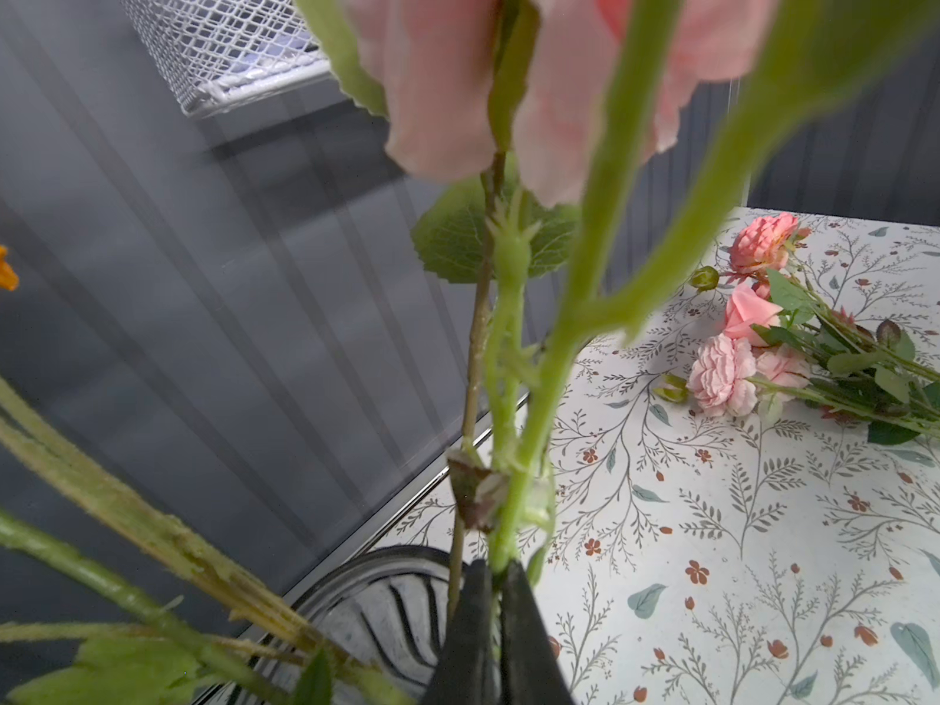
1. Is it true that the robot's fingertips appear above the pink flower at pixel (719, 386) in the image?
no
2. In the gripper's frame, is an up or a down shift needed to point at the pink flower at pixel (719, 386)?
down
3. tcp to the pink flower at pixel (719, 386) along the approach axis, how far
249 mm
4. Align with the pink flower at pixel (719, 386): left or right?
right
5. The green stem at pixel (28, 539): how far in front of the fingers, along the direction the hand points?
9 mm
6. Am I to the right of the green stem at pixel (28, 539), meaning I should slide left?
yes
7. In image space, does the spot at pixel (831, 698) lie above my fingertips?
no
